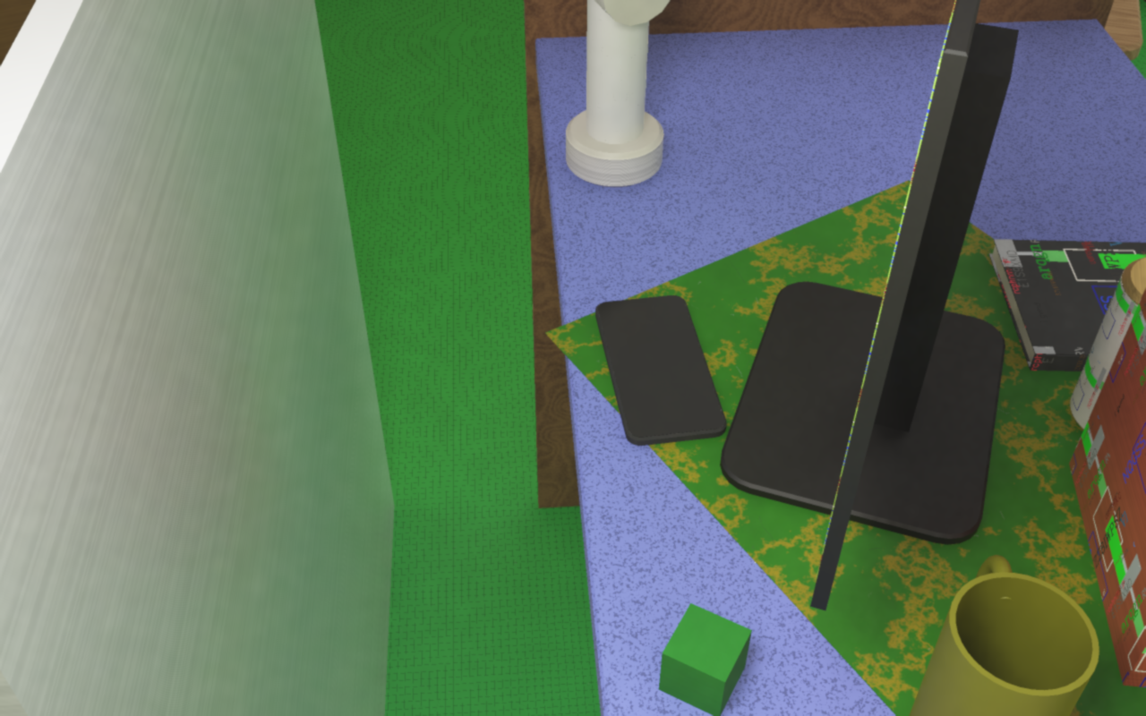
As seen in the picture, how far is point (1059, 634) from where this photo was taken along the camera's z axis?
60.4 cm

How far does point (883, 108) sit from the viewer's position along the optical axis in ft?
3.681

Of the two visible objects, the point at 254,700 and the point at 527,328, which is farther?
the point at 527,328

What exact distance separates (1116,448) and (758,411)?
225mm

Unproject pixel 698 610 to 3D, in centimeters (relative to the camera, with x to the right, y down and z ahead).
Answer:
(7.1, 14.2, 66.9)

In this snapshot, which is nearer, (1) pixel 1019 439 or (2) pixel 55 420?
(2) pixel 55 420

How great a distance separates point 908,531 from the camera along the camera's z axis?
0.749m

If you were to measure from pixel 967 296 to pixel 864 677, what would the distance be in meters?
0.363

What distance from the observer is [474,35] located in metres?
2.753

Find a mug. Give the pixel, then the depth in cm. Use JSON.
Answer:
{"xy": [1010, 647], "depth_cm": 63.7}

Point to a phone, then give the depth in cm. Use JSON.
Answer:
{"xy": [659, 370], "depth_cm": 85.1}

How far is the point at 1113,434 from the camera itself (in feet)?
2.371

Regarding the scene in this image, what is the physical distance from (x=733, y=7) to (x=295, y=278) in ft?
1.751

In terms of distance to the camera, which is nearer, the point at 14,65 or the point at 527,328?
the point at 14,65

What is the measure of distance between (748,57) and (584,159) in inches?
10.79

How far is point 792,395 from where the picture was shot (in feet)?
2.727

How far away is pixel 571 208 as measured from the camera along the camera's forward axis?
1.006 m

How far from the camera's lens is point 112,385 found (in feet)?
1.738

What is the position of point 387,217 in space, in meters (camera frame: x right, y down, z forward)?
(-0.350, -0.264, 2.244)
